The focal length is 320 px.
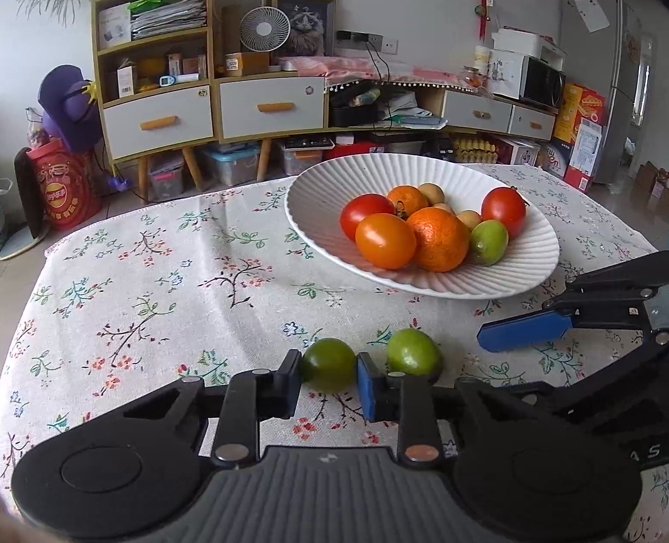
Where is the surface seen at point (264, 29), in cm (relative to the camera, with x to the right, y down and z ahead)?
(-24.0, -86.0, 88.3)

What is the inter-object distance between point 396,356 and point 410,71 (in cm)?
131.8

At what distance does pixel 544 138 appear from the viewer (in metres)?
1.53

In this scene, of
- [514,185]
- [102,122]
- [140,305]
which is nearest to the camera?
[140,305]

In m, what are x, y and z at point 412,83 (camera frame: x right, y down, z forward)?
(0.313, -0.754, 1.104)

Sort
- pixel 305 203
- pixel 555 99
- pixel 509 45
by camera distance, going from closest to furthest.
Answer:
pixel 305 203 → pixel 509 45 → pixel 555 99

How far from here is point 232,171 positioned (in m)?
1.09

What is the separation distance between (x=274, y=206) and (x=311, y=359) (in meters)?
0.20

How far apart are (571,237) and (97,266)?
48.6cm

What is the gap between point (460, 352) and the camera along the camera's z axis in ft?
0.57

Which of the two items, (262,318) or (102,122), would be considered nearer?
(262,318)

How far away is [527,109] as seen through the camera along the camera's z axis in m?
1.35

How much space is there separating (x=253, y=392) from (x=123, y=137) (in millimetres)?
1077

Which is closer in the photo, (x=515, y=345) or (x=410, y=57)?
(x=515, y=345)

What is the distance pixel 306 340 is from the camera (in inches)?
7.09

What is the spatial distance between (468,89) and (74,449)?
61.48 inches

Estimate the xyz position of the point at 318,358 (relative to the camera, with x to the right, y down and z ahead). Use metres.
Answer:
(-0.007, 0.041, 0.146)

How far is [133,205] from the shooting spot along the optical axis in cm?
98.5

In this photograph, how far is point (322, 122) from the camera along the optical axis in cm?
108.1

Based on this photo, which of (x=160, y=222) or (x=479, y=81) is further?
(x=479, y=81)

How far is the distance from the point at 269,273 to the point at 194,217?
0.11 meters

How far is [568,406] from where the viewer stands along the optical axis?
80mm

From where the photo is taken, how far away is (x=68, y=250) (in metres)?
0.24
